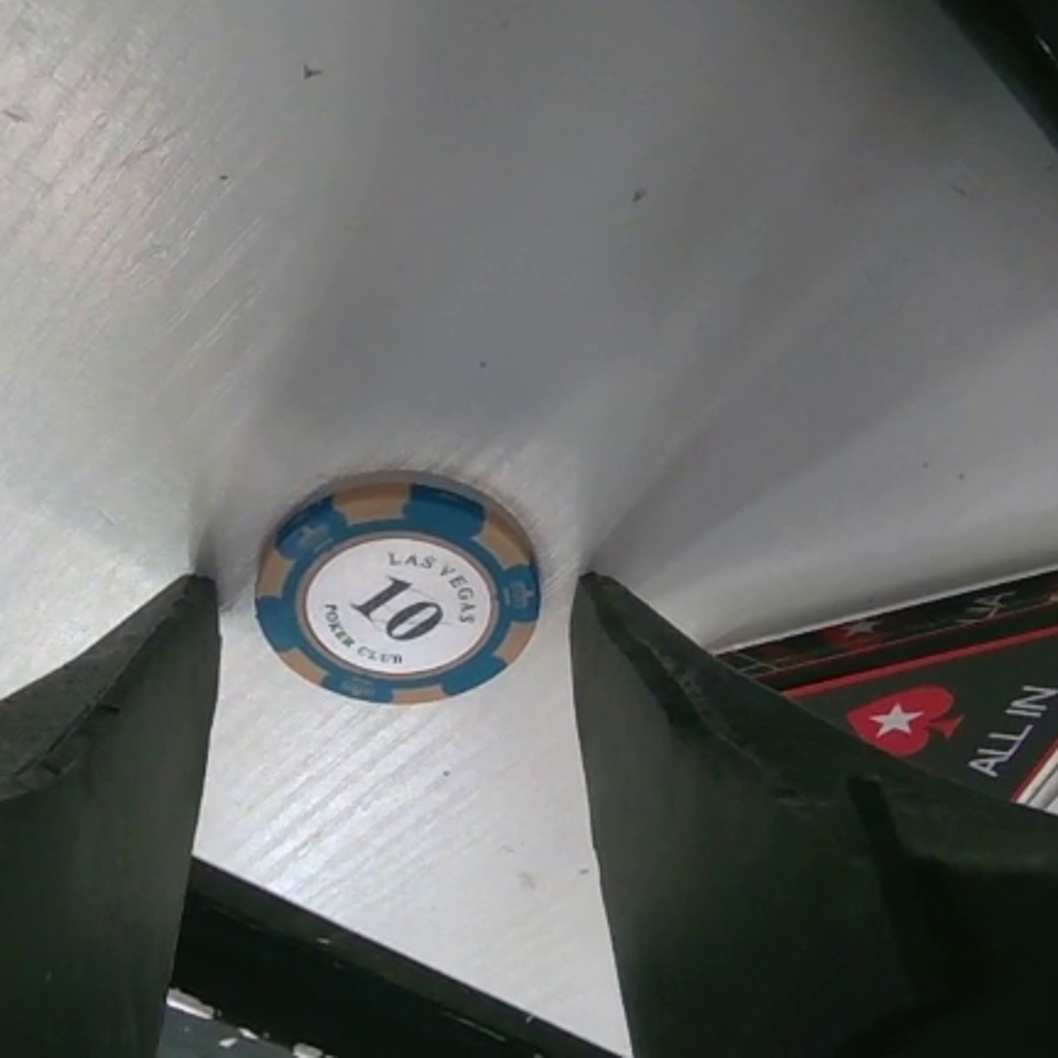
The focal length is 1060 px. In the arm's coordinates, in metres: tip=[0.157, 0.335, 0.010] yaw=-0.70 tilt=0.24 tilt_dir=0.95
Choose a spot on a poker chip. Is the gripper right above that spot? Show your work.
Poker chip: pixel (400, 581)
Where the gripper would land: (394, 590)
Error right in the image: about 0.001 m
Error up in the image: about 0.003 m
Image right, in the arm's axes = (cos(yaw), sin(yaw)) = (cos(-0.70), sin(-0.70)) = (0.765, -0.644)
Image up, in the arm's axes = (-sin(yaw), cos(yaw)) = (0.644, 0.765)
Move = error right * image right + error up * image up = 0.001 * (0.765, -0.644) + 0.003 * (0.644, 0.765) = (0.003, 0.002) m
Target = tip + move = (0.157, 0.335) + (0.003, 0.002) = (0.160, 0.337) m
Length of the move = sqrt(0.003^2 + 0.002^2) = 0.004 m
Lined up (within 0.02 m)? 0.004 < 0.02, so yes
